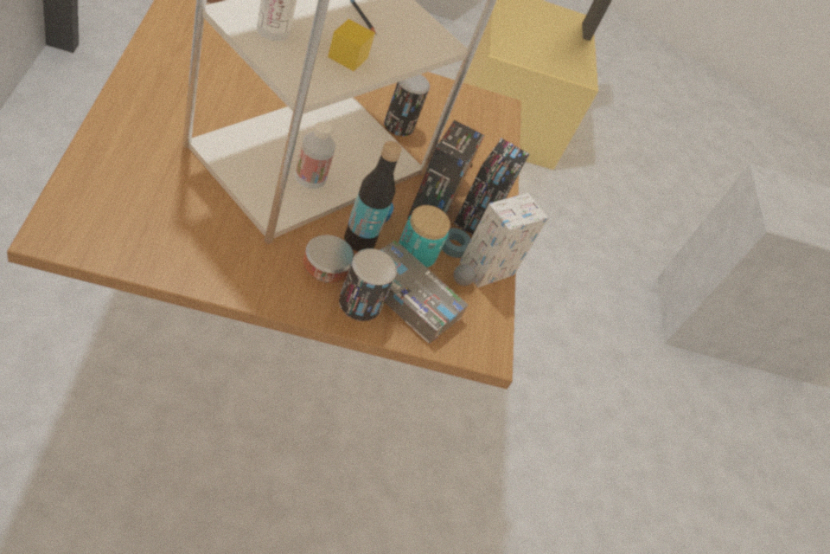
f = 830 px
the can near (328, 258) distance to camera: 1.4 m
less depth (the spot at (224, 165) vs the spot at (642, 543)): the spot at (224, 165)
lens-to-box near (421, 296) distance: 1.4 m
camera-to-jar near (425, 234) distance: 1.4 m
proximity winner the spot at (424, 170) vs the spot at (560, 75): the spot at (424, 170)
